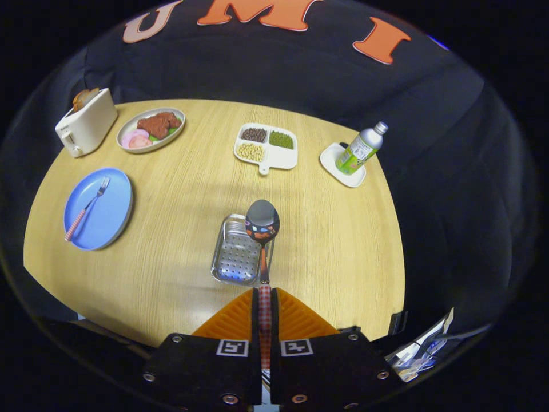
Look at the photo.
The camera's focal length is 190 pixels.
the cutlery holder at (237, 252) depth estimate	31cm.
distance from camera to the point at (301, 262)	34cm.
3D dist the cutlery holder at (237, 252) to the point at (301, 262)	13cm.
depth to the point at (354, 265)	36cm.
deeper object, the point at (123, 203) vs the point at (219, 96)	The point at (219, 96).
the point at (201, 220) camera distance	33cm.
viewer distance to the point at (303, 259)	35cm.
